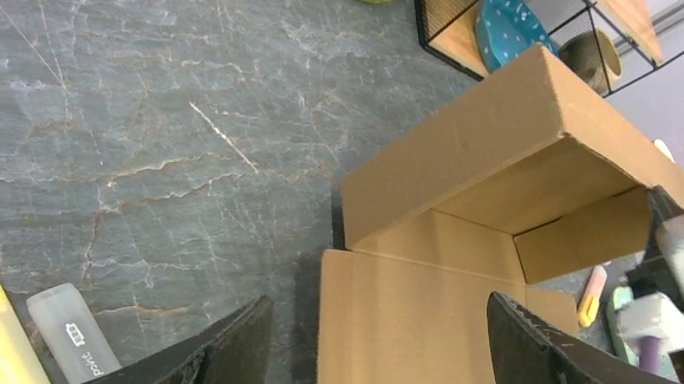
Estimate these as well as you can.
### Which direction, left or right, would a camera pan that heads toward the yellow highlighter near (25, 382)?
Left

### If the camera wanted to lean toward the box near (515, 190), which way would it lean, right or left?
Right

